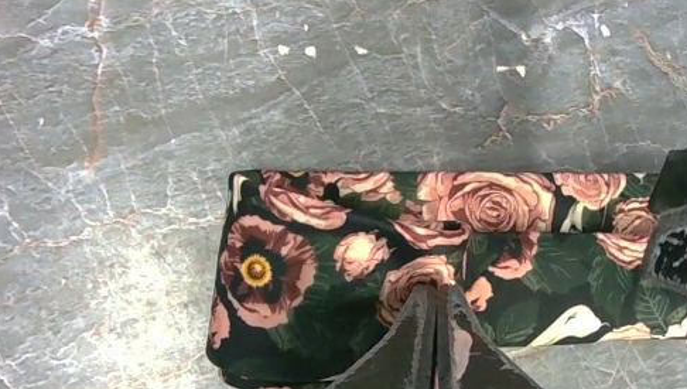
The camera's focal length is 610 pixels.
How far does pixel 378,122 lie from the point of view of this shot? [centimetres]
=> Approx. 17.1 cm.
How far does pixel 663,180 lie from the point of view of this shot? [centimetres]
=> Approx. 12.2 cm.
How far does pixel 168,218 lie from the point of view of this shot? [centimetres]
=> Approx. 16.4 cm.
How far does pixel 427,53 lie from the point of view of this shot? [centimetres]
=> Approx. 17.4 cm.
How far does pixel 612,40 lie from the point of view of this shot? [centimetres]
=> Approx. 18.0 cm.
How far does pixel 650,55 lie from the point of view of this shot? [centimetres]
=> Approx. 18.2 cm.
